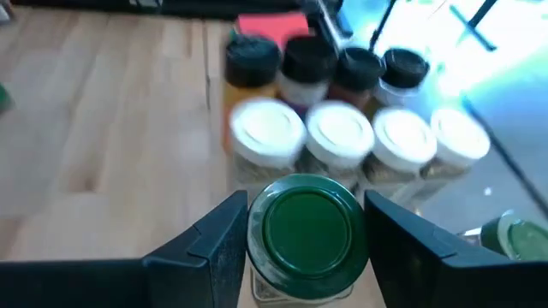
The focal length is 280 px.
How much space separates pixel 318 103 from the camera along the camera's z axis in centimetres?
24.9

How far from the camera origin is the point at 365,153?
174 millimetres

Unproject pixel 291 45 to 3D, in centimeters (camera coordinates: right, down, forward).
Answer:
(1.0, -8.7, 21.9)

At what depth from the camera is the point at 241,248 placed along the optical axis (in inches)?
3.41

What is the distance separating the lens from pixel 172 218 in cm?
28.1

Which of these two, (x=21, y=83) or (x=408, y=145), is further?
(x=21, y=83)

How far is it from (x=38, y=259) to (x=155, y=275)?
29.4cm

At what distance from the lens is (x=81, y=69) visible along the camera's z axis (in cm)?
37.8

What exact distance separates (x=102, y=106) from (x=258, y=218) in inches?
13.44

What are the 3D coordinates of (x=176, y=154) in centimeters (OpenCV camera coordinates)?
(-12.0, -0.1, 32.6)

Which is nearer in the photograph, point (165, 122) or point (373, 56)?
point (373, 56)

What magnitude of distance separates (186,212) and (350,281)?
233 mm

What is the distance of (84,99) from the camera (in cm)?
34.8

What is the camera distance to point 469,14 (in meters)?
2.67

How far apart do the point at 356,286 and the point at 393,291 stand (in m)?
0.21

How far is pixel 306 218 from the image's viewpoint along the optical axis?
9.5 centimetres

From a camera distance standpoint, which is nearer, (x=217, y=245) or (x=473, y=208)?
(x=217, y=245)

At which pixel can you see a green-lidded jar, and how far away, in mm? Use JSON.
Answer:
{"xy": [309, 227], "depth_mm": 93}
